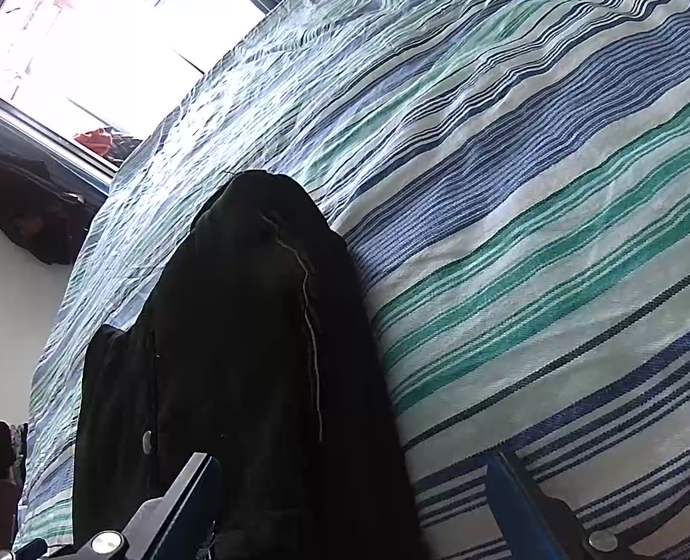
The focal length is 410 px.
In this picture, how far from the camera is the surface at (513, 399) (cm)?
11.8 centimetres.
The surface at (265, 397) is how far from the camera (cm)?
14.1 centimetres.
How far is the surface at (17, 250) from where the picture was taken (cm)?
224.9 centimetres.
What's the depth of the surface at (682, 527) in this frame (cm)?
6.8 centimetres.
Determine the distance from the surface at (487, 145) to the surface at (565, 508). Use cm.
16.8 centimetres.
